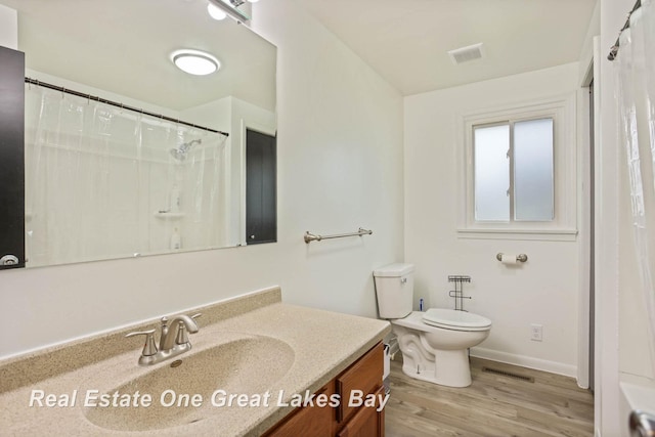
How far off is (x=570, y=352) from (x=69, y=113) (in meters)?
3.23

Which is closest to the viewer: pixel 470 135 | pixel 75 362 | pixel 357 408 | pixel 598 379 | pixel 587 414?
pixel 75 362

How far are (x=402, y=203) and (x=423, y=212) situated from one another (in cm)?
20

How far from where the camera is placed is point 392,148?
9.34ft

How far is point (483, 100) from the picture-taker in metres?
2.75

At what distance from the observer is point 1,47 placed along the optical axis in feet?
2.53

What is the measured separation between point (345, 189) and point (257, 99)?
856 mm

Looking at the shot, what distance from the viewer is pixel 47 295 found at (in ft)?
2.79

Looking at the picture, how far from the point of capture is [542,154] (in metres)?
2.59

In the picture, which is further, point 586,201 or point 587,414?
point 586,201

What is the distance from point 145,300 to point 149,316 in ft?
0.19

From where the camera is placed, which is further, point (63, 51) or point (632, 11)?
point (632, 11)

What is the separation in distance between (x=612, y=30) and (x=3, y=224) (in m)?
2.19

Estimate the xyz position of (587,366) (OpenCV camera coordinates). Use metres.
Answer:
(1.81, 1.03, 2.28)

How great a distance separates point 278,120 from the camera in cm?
160

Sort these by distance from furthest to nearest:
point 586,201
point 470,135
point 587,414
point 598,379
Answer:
point 470,135 → point 586,201 → point 587,414 → point 598,379

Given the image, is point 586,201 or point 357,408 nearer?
point 357,408

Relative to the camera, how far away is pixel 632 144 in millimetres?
1118

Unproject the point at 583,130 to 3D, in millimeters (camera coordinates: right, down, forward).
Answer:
(1829, -628, 2338)

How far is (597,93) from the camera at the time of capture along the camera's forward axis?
1.61 meters

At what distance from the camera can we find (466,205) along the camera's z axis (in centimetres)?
282

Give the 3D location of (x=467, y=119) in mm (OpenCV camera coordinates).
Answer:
(1199, -852, 2812)

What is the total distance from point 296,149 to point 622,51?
53.5 inches
